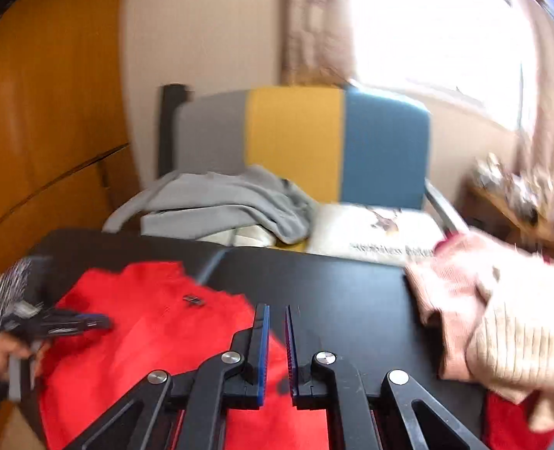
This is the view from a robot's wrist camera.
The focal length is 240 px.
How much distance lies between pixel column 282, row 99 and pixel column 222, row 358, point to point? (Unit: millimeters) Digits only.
954
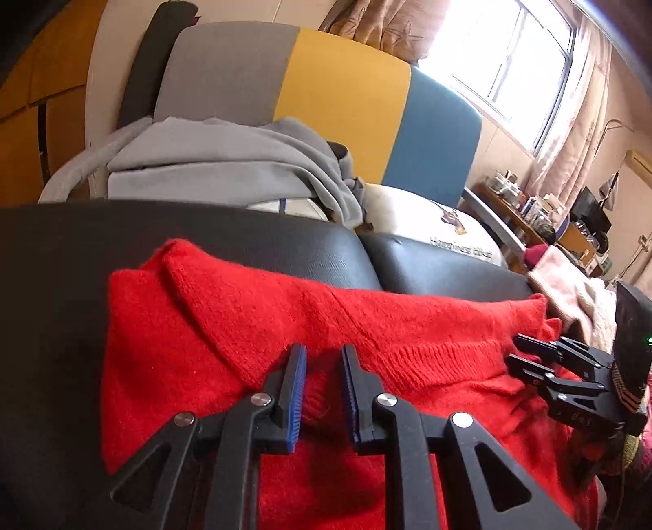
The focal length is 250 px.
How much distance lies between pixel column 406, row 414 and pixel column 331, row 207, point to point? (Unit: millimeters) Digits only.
510
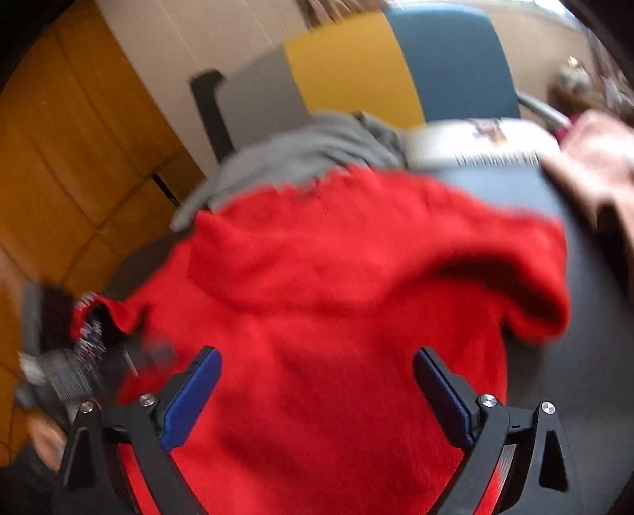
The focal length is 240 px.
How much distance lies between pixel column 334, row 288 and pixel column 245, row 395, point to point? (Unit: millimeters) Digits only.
108
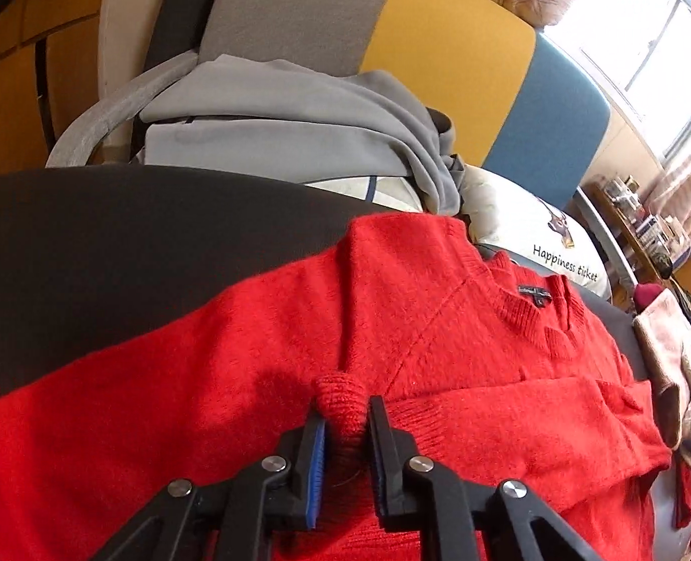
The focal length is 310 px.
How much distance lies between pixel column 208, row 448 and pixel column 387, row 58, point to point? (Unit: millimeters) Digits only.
736
